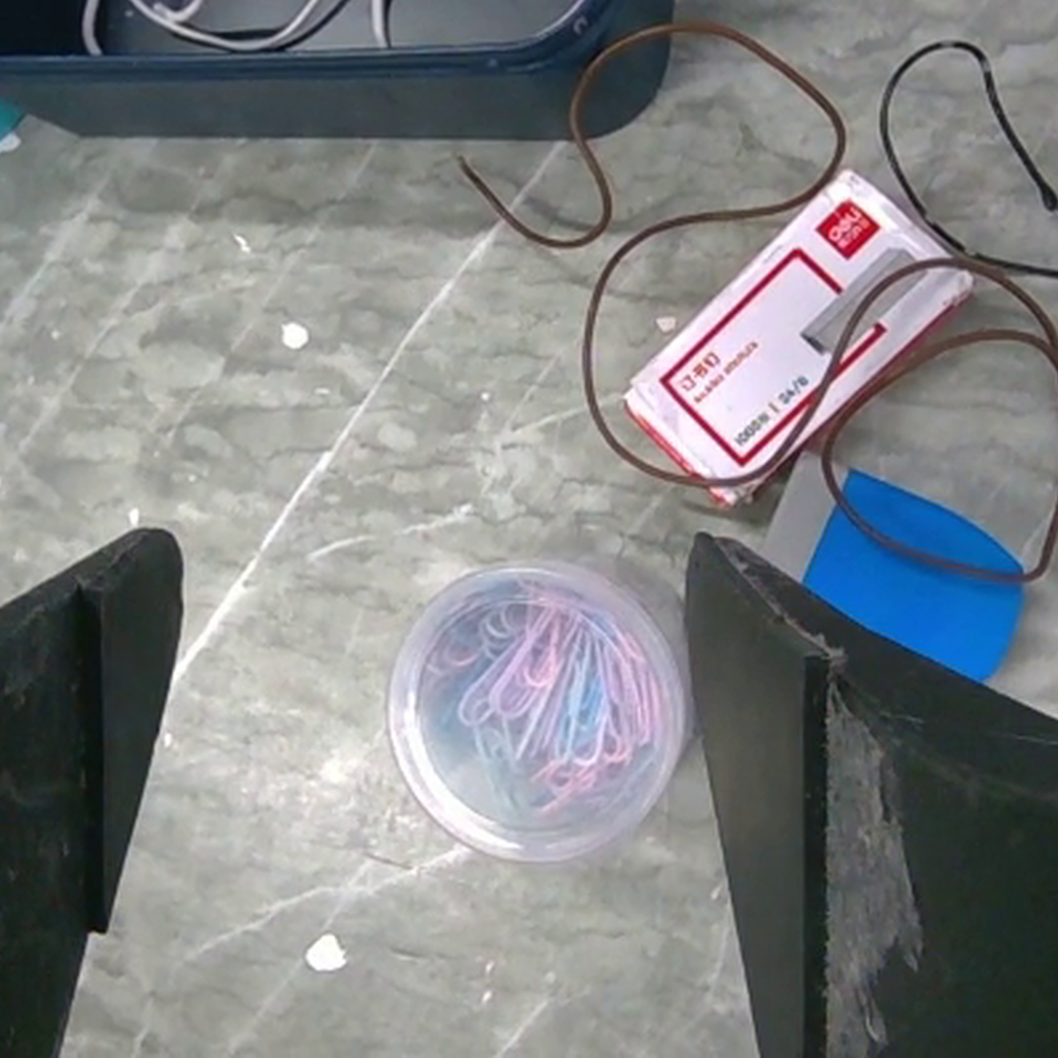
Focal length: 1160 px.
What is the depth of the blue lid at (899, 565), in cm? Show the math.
Actual size ≈ 4.2 cm
Endpoints: (823, 529), (1018, 621)
Size in the image = √((1018 - 823)² + (621 - 529)²) = 216 px
Distance from the camera = focal length × actual size / size in the image = 1160 × 4.2 / 216 = 22.6 cm
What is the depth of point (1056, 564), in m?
0.248
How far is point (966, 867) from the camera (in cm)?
6.5
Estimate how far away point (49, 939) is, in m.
0.103
